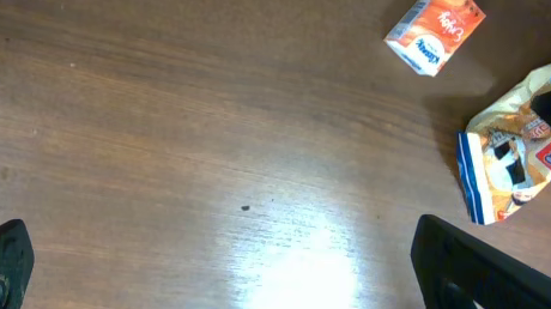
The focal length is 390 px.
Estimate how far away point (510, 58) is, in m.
0.407
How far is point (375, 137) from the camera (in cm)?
39.2
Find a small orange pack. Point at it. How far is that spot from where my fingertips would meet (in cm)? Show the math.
Where the fingertips would meet: at (221, 239), depth ~ 9.5 cm
Small orange pack: at (435, 26), depth ~ 34.6 cm
Ahead = object depth - fingertip depth = 34.6 - 9.5 = 25.1 cm
Right of the fingertips ~ 18.9 cm
Down from the fingertips ~ -10.0 cm
Distance = sqrt(ahead**2 + right**2 + down**2) = sqrt(25.1**2 + 18.9**2 + (-10.0)**2) = 33.0 cm
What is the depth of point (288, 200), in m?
0.385
